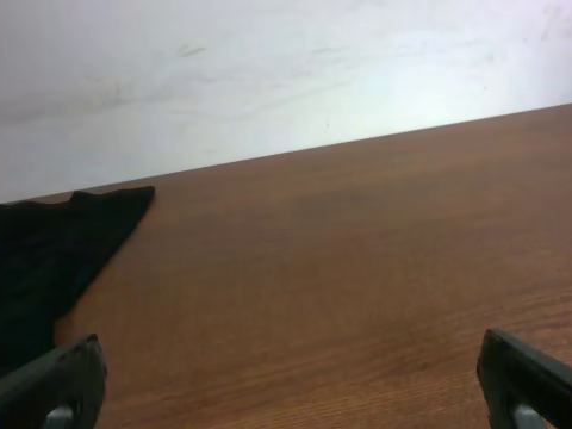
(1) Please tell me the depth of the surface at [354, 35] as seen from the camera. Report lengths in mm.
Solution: 547 mm.
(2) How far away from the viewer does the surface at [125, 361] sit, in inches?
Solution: 12.0 in.
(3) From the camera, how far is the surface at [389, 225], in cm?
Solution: 41.7 cm.
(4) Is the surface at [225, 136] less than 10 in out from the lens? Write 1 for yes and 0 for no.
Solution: 0
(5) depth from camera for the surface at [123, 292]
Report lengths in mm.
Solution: 376 mm.
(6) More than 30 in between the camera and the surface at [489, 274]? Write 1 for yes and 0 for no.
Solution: 0
